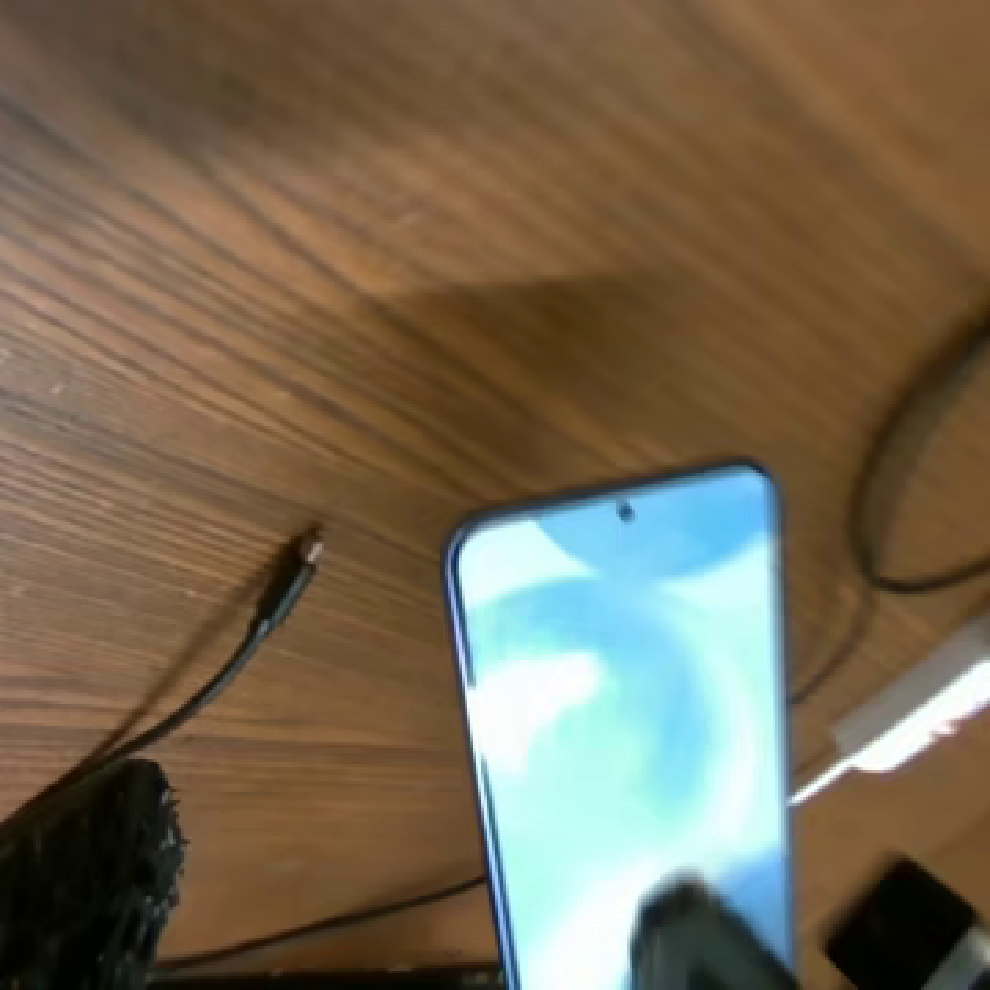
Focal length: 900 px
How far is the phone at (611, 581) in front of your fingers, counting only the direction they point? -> 8.8 cm.
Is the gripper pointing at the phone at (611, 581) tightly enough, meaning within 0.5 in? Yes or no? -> No.
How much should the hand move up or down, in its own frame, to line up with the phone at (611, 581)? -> Down 2.5 cm.
